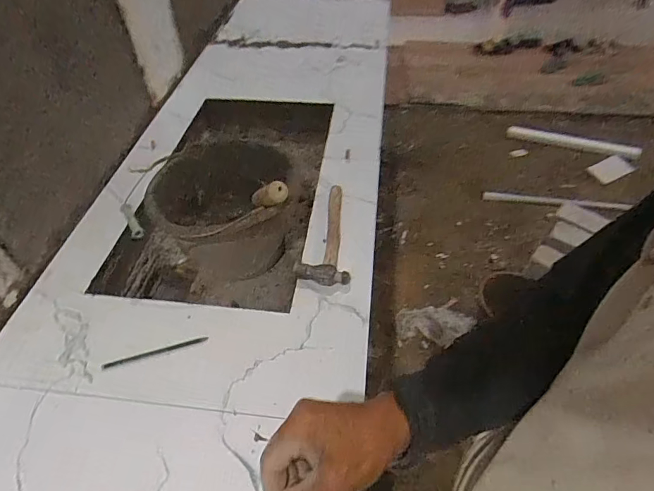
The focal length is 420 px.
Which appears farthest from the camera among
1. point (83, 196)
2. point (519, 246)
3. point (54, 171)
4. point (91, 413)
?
point (519, 246)

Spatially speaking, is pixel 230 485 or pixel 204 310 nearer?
pixel 230 485

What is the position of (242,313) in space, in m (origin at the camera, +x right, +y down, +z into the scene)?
(-0.141, 0.113, 0.693)

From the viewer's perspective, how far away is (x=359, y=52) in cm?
135.5

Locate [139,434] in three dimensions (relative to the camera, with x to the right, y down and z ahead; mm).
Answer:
(-258, 258, 573)

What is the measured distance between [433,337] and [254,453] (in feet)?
3.506

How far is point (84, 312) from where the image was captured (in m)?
0.708

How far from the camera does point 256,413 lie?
587 mm

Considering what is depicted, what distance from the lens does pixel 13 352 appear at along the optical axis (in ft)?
2.196

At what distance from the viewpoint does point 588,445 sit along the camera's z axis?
0.263 meters

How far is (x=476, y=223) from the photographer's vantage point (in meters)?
1.888

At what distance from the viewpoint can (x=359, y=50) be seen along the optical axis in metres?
1.352

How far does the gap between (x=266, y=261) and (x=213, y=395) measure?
0.343 metres

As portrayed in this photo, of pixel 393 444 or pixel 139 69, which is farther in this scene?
pixel 139 69

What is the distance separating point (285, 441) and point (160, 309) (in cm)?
45.6

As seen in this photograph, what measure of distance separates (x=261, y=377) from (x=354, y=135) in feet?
2.321

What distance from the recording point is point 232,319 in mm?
684

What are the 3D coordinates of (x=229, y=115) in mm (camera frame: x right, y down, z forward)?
(-284, -379, 1217)

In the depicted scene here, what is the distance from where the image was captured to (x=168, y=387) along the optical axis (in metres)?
0.615

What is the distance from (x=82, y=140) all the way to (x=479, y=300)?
1.426m

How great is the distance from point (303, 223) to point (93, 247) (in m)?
0.431

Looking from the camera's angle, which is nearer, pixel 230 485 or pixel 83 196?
pixel 230 485

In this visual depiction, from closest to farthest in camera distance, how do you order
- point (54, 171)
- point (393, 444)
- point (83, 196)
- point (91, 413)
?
point (393, 444), point (91, 413), point (54, 171), point (83, 196)
